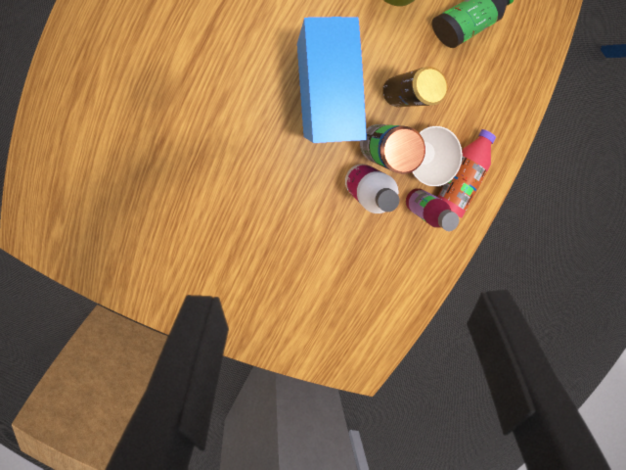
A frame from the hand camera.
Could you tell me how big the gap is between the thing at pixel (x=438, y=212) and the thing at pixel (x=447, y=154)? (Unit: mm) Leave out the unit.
15
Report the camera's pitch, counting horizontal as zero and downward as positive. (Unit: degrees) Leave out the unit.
69
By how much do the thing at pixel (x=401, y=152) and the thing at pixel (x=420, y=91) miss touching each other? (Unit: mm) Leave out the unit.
36
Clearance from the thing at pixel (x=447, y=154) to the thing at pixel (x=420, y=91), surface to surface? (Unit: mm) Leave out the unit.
42
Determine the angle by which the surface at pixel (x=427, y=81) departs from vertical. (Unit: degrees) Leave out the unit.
90
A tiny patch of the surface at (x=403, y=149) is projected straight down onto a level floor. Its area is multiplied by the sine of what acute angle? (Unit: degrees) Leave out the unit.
90
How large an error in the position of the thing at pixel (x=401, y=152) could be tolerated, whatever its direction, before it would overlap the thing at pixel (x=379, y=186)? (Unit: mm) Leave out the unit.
7
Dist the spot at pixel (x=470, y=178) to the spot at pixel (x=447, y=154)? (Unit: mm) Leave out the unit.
60
